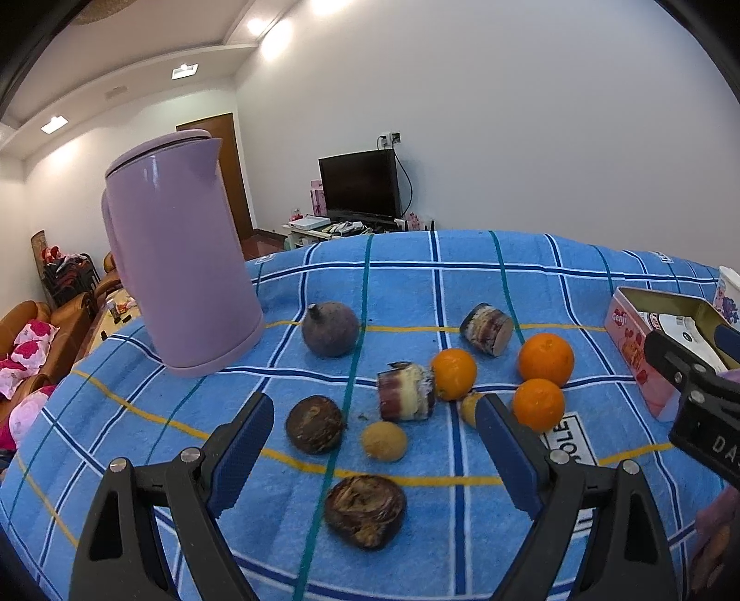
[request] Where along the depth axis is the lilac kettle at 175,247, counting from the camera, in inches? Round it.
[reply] 8 in.
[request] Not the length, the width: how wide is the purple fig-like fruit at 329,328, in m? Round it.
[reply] 0.05 m.
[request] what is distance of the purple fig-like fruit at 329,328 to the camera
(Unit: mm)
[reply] 233 mm.
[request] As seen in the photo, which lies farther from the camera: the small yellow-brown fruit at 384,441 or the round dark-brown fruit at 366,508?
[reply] The small yellow-brown fruit.
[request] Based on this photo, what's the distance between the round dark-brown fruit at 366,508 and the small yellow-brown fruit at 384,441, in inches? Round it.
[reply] 2 in.
